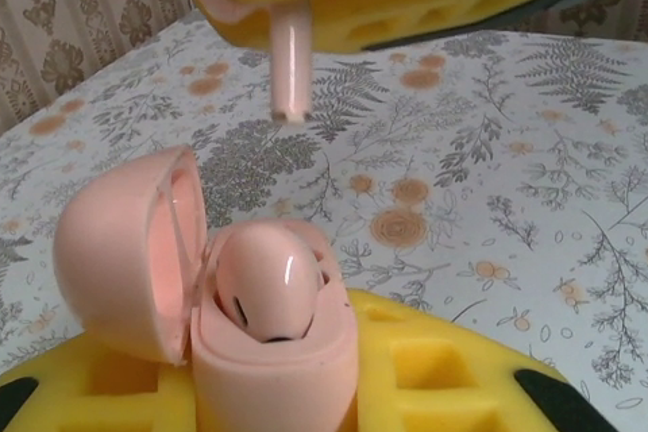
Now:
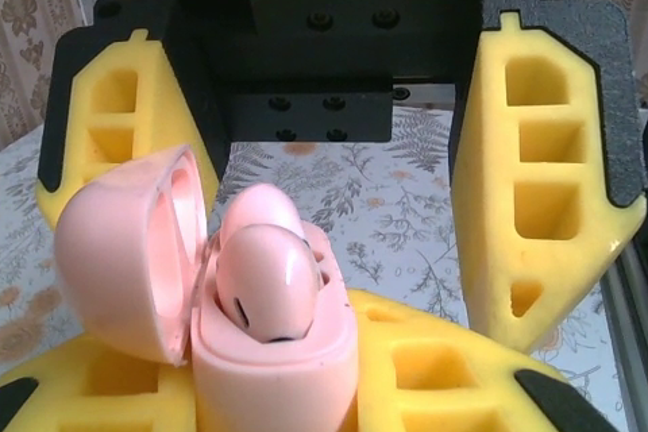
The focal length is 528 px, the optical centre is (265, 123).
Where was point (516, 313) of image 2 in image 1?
out of view
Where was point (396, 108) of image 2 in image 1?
[536, 36]
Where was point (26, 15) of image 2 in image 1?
out of view
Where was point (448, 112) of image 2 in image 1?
[610, 41]
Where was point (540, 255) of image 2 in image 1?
out of view
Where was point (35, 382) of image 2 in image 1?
on the gripper
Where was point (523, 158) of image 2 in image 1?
out of view
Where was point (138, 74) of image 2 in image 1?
out of view
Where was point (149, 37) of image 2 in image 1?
out of view
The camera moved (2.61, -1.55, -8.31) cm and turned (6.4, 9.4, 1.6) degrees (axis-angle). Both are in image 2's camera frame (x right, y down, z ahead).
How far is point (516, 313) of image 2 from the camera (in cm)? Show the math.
In image 1: out of view, so can't triangulate
Depth by eye ≈ 8.8 cm
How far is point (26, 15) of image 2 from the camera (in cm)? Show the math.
In image 1: out of view, so can't triangulate
Depth by eye ≈ 76.7 cm
